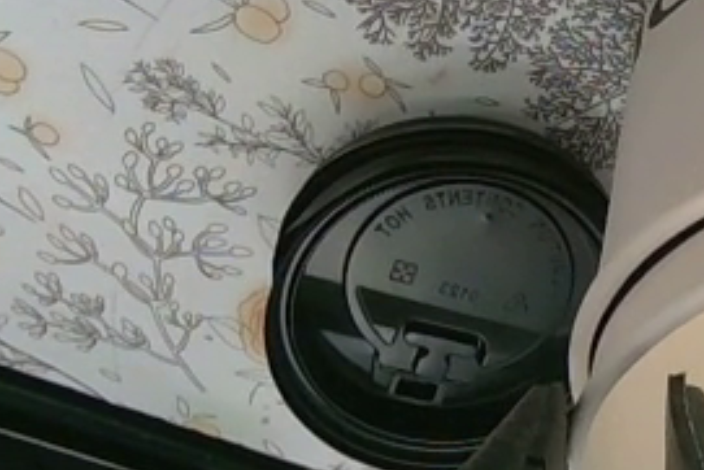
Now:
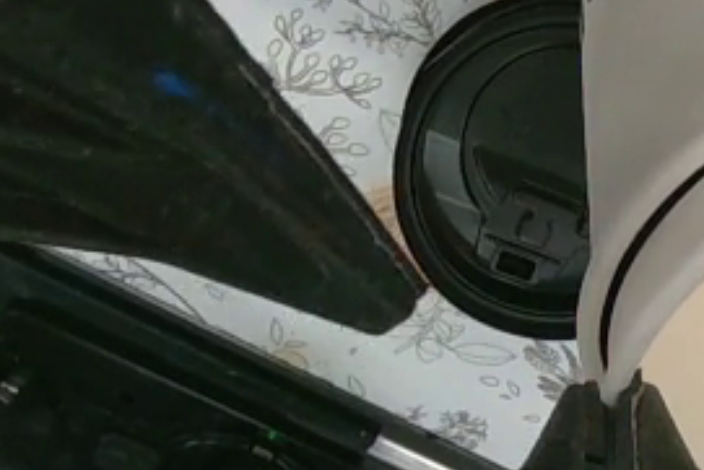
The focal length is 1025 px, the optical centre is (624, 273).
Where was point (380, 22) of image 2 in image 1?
[244, 134]
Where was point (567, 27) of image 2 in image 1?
[455, 161]
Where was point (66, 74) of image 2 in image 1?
moved
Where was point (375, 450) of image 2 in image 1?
out of view
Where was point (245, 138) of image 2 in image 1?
moved
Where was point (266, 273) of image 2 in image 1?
moved
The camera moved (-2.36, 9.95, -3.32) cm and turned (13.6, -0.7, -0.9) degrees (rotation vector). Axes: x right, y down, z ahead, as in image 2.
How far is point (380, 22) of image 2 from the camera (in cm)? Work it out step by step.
Match in image 1: (244, 134)
Lens distortion: small
With the camera's turn undone = (244, 134) rotated by (-13.6, 0.7, 0.9) degrees = (260, 373)
Disparity in y = 373 - 22 = 351 px
Pixels from centre = 373 - 273 = 100 px
Depth = (focal length · move down - pixels from centre · move ahead) / disparity = (1025 · 9.95 - 100 · (-3.32)) / 351 = (10198.75 - (-332)) / 351 = 10530.75 / 351 = 30.0 cm
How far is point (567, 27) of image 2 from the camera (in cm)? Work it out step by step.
Match in image 1: (455, 161)
Lens distortion: small
With the camera's turn undone = (455, 161) rotated by (-13.6, 0.7, 0.9) degrees = (467, 403)
Disparity in y = 403 - 27 = 376 px
Pixels from centre = 403 - 273 = 130 px
Depth = (focal length · move down - pixels from centre · move ahead) / disparity = (1025 · 9.95 - 130 · (-3.32)) / 376 = (10198.75 - (-431.6)) / 376 = 10630.35 / 376 = 28.3 cm
